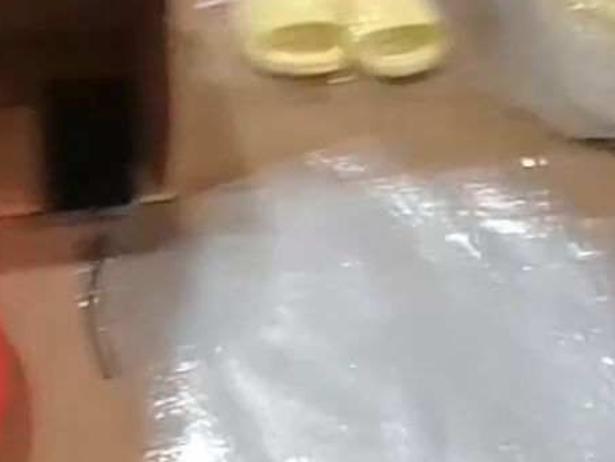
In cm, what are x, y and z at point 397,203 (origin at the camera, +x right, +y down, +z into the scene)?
(7.5, -2.2, 70.6)

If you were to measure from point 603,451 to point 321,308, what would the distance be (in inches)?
8.76

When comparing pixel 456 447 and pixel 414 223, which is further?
pixel 414 223

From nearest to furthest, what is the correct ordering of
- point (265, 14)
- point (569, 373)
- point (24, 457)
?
point (24, 457), point (569, 373), point (265, 14)

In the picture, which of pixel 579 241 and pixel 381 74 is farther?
pixel 381 74

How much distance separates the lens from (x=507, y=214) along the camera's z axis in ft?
2.331

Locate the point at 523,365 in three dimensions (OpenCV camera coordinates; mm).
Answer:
(157, 99, 599)

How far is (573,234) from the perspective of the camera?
70.5 cm

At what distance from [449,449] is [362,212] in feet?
0.748

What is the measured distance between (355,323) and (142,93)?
27.1cm

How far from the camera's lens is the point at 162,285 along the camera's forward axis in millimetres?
644

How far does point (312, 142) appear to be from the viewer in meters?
0.824

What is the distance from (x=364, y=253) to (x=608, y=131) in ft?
1.471

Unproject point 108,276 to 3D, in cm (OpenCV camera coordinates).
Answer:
(-16.0, 3.7, 63.7)

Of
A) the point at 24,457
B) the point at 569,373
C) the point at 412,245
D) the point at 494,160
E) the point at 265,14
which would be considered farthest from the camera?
the point at 265,14

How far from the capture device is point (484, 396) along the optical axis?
1.898 feet

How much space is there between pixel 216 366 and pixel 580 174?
0.406 meters

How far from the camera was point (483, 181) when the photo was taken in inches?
29.82

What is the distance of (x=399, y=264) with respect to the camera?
2.182ft

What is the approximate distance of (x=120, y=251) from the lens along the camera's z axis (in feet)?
2.145

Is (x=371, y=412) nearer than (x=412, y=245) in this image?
Yes

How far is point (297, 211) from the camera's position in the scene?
2.279 feet

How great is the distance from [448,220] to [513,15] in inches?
15.94
